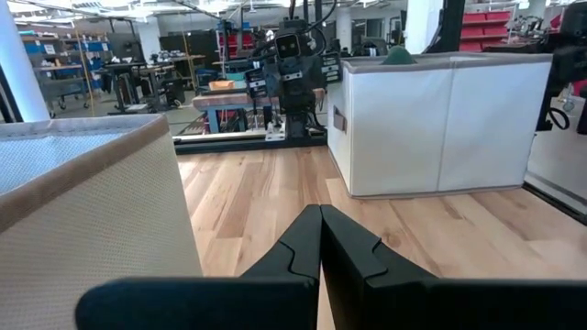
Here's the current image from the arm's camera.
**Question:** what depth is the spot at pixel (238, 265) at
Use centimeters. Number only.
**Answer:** 36.1

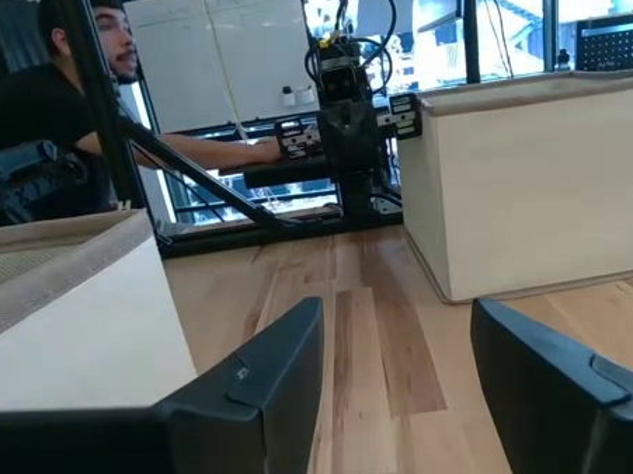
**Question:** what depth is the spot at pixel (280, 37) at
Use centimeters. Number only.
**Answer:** 336.7

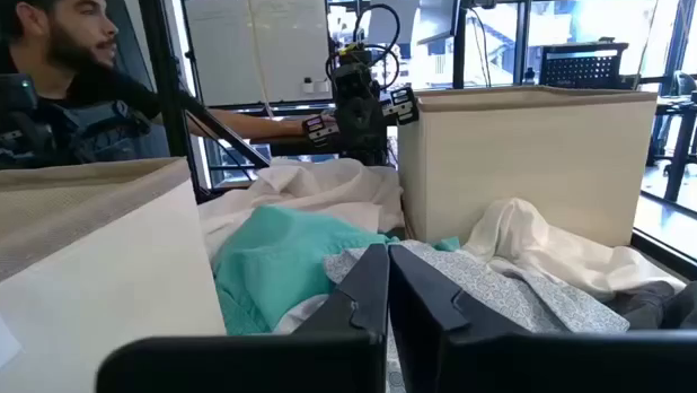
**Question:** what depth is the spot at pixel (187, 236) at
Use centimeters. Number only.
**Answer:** 19.5

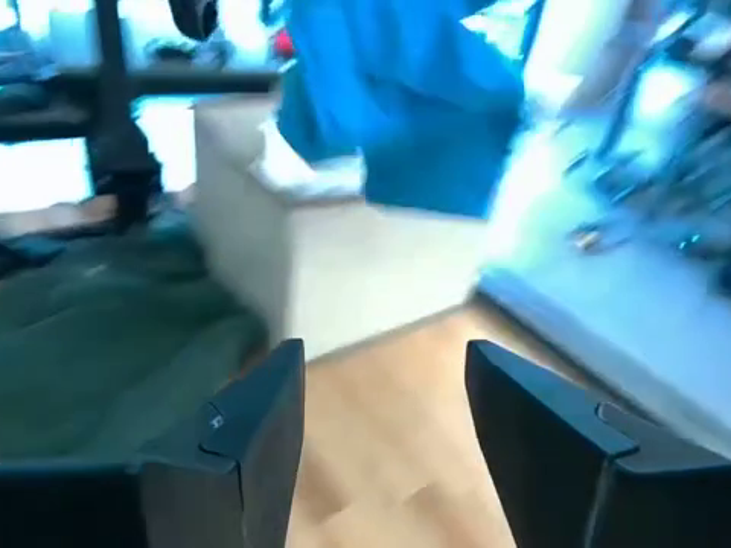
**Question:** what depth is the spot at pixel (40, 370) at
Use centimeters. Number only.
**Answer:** 45.9

